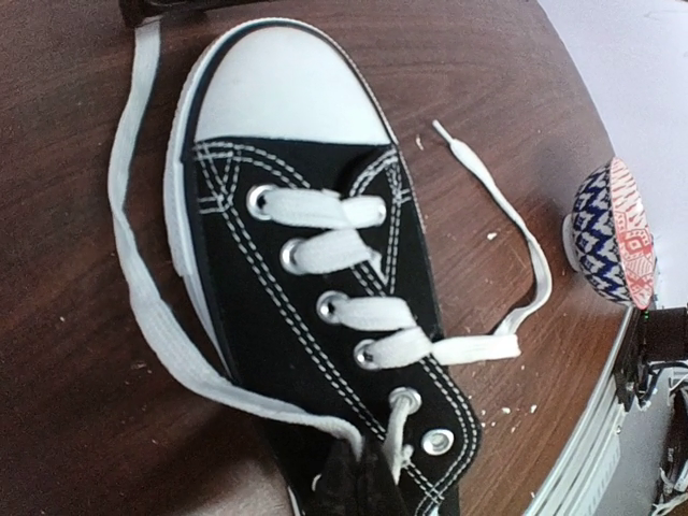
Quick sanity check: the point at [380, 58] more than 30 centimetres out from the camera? no
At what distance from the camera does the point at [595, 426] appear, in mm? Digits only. 259
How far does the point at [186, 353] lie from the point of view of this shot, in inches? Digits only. 3.7
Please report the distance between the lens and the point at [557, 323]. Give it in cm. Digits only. 23.2
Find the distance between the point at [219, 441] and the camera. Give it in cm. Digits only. 11.0
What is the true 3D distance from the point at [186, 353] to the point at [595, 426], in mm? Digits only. 337
